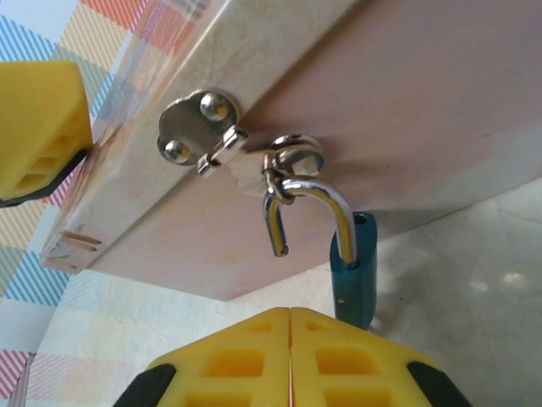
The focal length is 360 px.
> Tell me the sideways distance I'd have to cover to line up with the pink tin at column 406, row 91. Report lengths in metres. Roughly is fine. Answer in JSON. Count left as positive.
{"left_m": -0.02}
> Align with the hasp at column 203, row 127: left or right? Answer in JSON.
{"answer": "left"}
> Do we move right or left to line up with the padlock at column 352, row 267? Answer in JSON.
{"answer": "right"}
